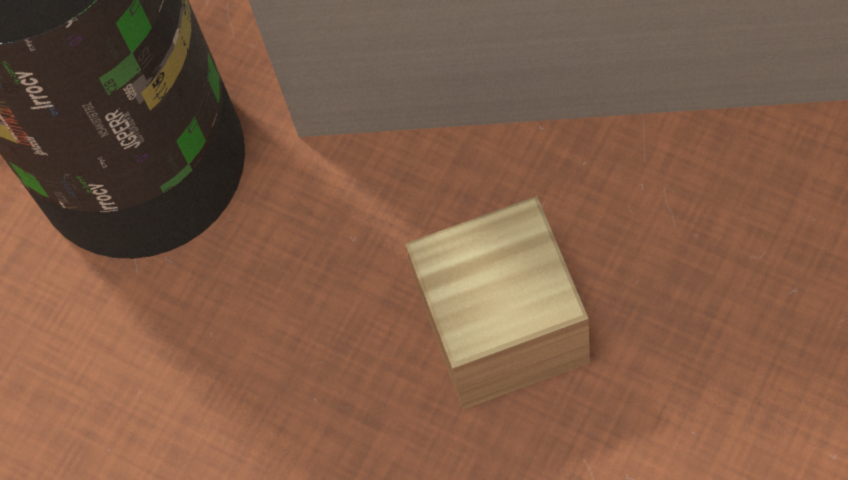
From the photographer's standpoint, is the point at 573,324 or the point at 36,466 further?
the point at 36,466

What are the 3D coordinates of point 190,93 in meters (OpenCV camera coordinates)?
(-0.072, -0.045, 0.543)

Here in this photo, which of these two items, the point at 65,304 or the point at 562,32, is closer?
the point at 562,32

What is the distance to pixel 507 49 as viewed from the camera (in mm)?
562

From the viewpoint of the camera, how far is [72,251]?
0.606 m

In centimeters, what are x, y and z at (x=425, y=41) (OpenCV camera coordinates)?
(0.0, -6.3, 55.6)

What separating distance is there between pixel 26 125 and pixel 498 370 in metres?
0.162

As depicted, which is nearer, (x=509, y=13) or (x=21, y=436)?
(x=509, y=13)

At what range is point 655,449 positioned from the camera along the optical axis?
1.833 feet

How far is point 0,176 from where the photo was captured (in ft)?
2.036

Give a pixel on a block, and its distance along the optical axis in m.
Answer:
[500, 302], 0.536 m

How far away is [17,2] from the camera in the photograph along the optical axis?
45.0 centimetres

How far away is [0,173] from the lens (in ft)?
2.038

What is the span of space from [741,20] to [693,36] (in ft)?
0.055

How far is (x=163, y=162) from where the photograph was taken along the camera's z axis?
1.811ft

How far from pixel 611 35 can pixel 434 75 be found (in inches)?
2.40

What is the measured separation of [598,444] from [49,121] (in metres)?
0.200

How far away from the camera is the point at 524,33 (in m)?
0.553
